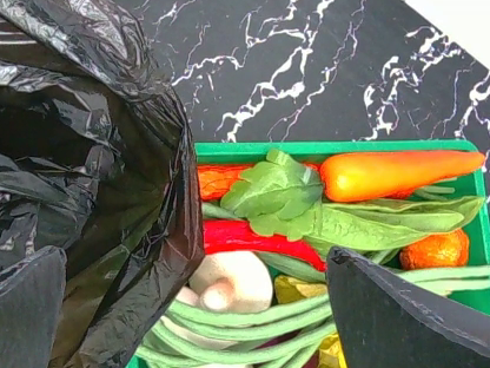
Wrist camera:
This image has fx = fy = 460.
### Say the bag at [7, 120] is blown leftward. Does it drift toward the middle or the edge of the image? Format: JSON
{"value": "the edge"}

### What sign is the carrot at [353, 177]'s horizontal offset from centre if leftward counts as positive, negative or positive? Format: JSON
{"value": "negative"}

